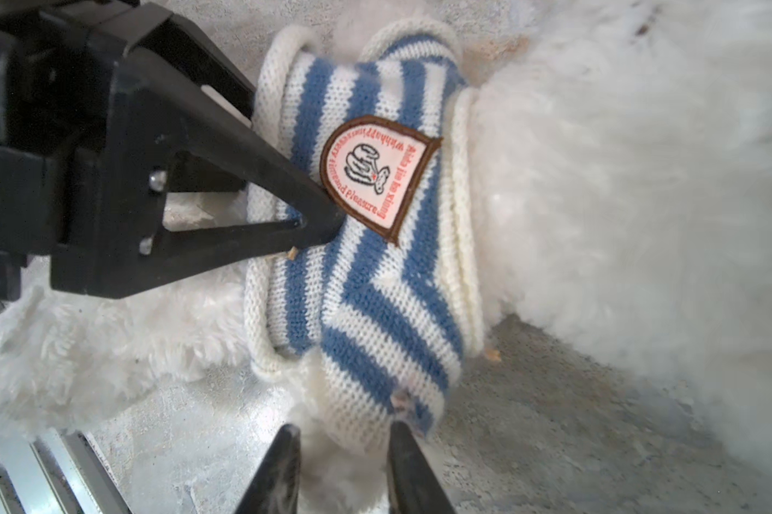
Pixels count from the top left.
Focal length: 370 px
How far left/right must the TCP travel to sit in line with the badge at (374, 153)? (Unit: millimeters)
=> 14 right
I'm trying to aim at the fluffy white plush teddy bear at (666, 192) — tell me the sideways and up/down shift. (Unit: millimeters)
=> 79 right, then 57 up
Check the distance from my fingertips to the blue-and-white striped knitted sweater at (367, 308). (Unit: millimeters)
=> 37
Project the fingertip-to-badge at (374, 153) vector onto the approach axis: how long is it? (Unit: millimeters)
=> 55
The badge at (374, 153): does the gripper go up or down in its camera picture to point straight at it?
=> up
